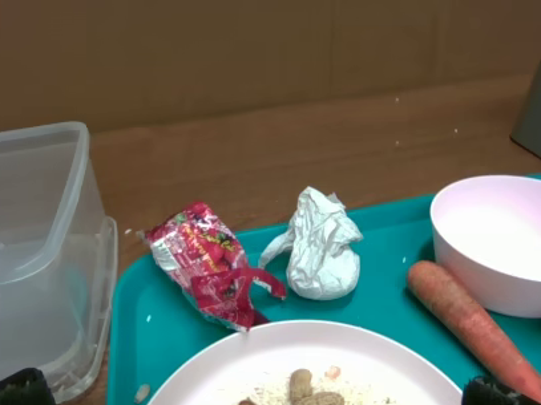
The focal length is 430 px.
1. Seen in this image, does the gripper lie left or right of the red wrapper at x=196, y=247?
right
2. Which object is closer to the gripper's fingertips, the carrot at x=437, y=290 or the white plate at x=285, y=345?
the white plate
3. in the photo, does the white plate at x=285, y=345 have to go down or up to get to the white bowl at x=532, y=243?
up
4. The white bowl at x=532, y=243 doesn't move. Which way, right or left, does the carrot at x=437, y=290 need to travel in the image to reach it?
right
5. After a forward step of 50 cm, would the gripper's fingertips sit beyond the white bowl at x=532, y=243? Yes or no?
yes
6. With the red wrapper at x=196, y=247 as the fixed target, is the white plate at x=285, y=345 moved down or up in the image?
up
